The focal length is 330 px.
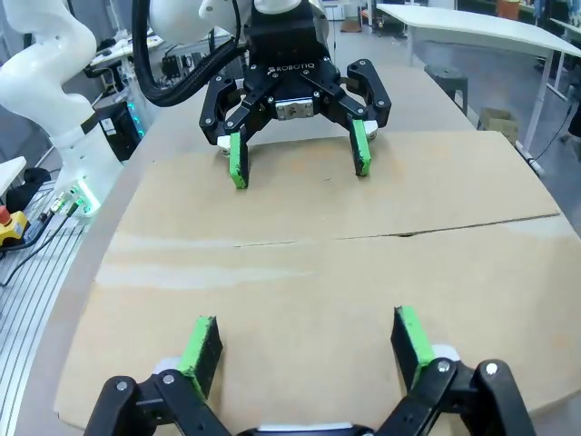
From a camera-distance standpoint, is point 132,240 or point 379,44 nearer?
point 132,240

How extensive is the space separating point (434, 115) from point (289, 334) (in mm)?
499

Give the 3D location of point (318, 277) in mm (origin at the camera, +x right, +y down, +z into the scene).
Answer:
(15, 30, 187)

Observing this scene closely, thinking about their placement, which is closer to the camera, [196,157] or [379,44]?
[196,157]

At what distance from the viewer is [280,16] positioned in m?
0.23

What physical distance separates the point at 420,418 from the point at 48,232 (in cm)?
80.3

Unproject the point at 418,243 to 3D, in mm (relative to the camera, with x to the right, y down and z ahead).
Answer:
(79, 12, 196)

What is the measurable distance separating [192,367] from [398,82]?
682 millimetres

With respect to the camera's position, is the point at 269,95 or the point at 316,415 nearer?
the point at 316,415

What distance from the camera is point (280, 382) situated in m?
0.15

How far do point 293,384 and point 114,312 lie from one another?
119 millimetres

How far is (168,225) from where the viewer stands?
0.764 feet

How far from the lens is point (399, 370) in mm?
144

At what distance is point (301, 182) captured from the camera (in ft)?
0.82

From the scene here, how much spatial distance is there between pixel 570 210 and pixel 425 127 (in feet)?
5.58

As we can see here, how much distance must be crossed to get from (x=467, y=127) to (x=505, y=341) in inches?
17.69

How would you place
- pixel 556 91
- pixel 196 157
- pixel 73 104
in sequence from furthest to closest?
1. pixel 556 91
2. pixel 73 104
3. pixel 196 157

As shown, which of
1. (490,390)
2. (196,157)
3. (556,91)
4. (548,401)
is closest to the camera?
(490,390)

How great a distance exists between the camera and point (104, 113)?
167.4 cm

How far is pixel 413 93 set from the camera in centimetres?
59.0

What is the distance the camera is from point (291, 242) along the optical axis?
20.8 centimetres

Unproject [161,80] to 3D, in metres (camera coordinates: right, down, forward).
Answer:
(-0.840, -0.928, 1.871)

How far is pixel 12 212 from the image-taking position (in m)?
0.75
